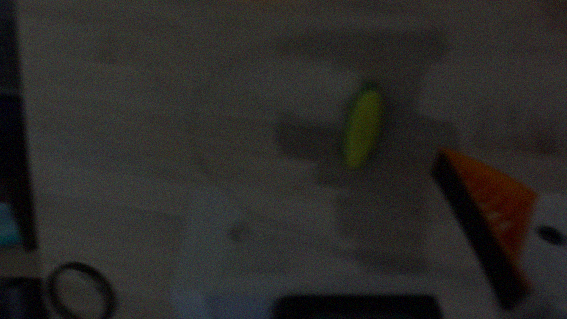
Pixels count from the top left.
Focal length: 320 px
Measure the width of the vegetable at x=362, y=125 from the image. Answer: 35 millimeters
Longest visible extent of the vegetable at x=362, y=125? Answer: 102 millimeters
